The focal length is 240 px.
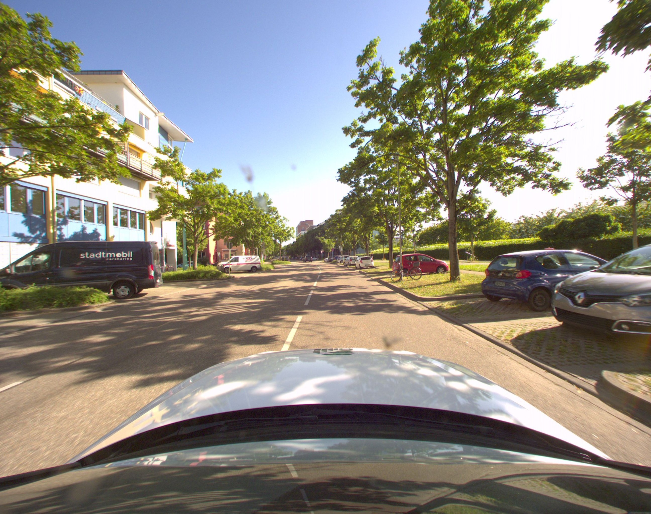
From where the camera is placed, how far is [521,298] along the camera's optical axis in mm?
6031

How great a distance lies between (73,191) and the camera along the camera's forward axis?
1679 centimetres

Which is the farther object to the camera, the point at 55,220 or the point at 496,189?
the point at 55,220

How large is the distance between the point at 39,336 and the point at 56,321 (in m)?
1.99

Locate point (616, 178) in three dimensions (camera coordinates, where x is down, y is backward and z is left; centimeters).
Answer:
(-389, -1250, -1471)

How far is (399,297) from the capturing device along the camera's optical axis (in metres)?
9.02

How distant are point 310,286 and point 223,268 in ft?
57.8

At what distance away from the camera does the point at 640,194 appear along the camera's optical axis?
1171cm

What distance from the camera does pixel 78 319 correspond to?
706cm

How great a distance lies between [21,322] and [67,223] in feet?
46.7

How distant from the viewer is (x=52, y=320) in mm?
6870

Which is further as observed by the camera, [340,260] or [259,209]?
[340,260]

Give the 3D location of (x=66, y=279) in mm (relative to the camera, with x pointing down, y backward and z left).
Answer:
(924, -9464, 10252)

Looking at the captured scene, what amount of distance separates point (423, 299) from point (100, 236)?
23.6m

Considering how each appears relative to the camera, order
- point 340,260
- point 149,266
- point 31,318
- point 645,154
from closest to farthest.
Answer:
point 645,154, point 31,318, point 149,266, point 340,260

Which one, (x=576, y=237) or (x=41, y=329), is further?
(x=576, y=237)

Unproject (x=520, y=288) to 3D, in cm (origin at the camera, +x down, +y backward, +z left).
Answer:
(82, -604, -473)

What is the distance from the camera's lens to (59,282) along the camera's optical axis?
9388mm

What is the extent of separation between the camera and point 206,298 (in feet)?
33.4

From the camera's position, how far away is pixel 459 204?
1113cm

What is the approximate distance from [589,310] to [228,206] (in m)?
18.7

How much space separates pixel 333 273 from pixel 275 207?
17.6 metres

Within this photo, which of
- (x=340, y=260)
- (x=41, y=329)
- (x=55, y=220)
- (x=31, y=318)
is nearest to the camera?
(x=41, y=329)
